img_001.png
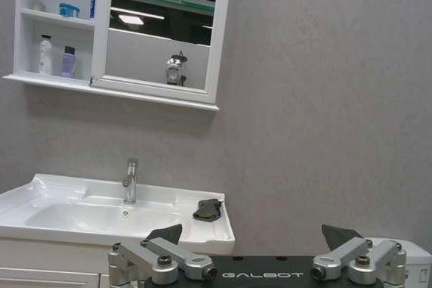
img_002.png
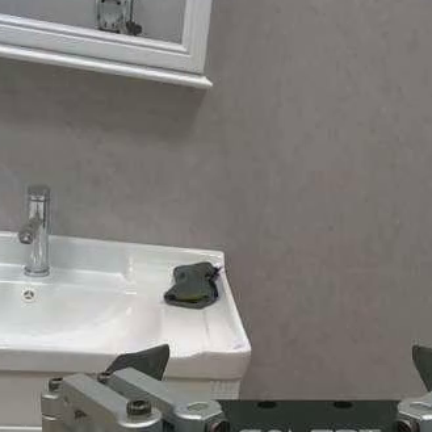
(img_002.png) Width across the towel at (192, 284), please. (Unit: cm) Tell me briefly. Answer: 9.1 cm wide.
